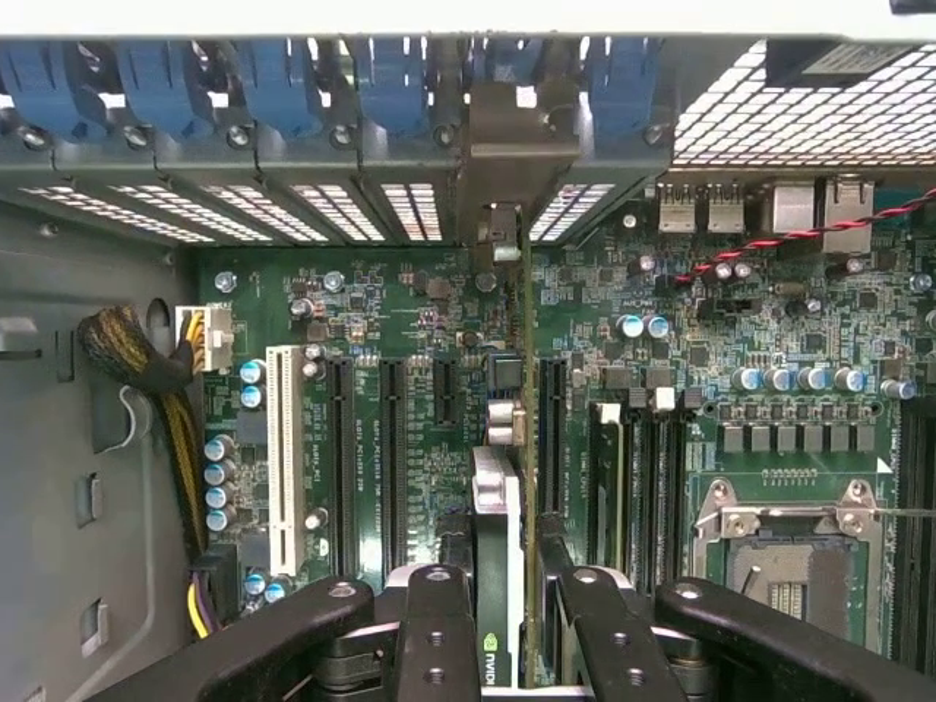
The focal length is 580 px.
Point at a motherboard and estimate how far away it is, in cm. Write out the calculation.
Pixel: (712, 413)
Edge pixels: (205, 389), (900, 435)
Apparent span = sqrt((900 - 205)**2 + (435 - 389)**2) = 697 px
Physical span ~ 27.4 cm
Depth = focal length * physical span / apparent span = 580 * 27.4 / 697 = 22.8 cm
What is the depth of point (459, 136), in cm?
11.4
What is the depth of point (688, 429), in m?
0.224
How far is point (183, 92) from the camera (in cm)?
9.9
